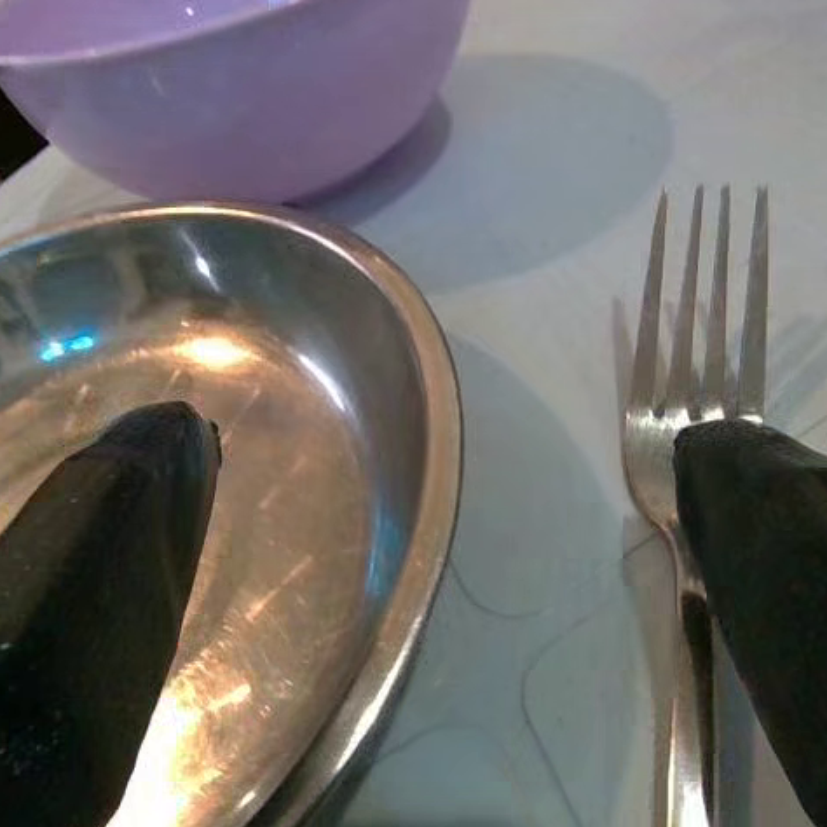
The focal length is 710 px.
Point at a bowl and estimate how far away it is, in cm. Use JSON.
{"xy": [257, 100], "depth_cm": 15.3}
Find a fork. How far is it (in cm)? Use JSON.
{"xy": [653, 423], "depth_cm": 13.3}
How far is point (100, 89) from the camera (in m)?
0.150
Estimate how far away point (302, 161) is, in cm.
17.4
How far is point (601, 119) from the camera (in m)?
0.223
